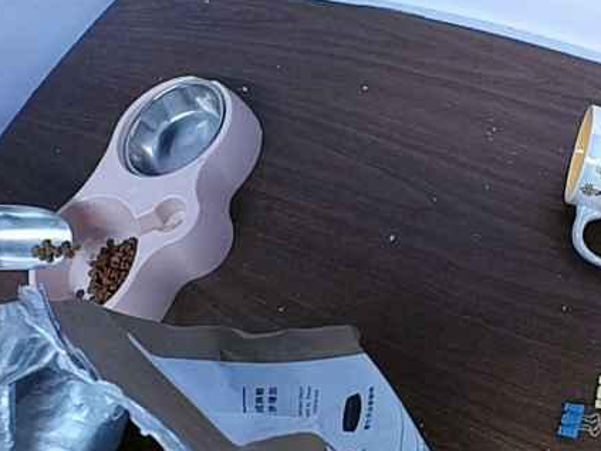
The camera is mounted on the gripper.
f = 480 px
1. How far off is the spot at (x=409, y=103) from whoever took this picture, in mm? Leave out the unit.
477
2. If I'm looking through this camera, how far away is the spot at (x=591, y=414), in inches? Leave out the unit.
12.0
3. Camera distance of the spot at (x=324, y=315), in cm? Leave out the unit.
39.5
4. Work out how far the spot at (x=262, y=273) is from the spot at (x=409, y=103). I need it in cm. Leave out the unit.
22.9
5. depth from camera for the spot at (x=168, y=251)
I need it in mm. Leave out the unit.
402
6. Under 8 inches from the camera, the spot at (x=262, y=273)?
No
